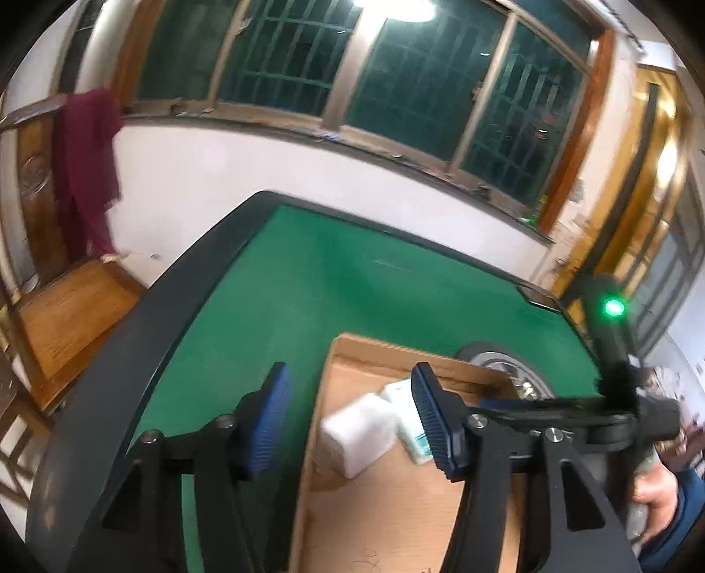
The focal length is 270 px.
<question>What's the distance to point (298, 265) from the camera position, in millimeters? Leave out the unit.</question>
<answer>365</answer>
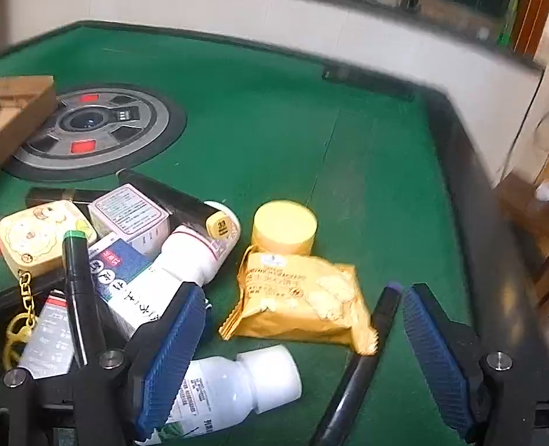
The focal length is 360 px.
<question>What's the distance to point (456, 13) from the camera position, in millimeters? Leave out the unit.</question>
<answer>1063</answer>
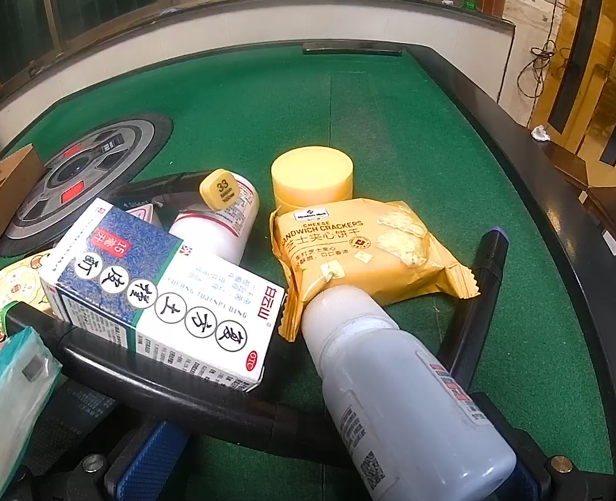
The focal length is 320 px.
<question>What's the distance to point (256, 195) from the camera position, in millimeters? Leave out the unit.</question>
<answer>155</answer>
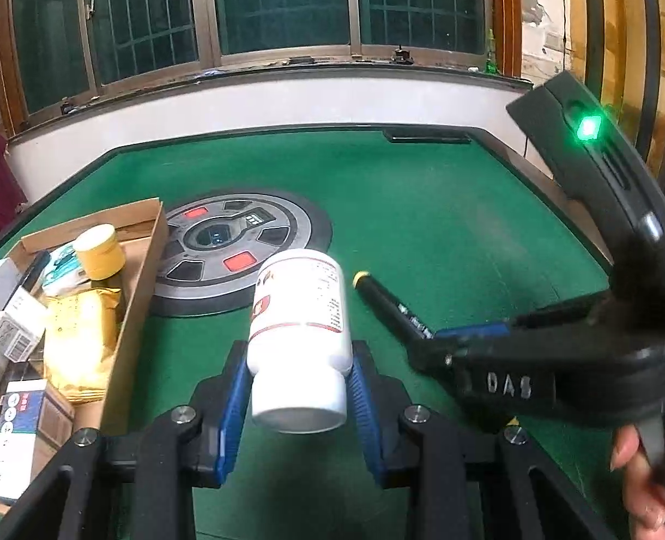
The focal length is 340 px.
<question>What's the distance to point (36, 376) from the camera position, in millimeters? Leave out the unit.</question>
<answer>150</answer>
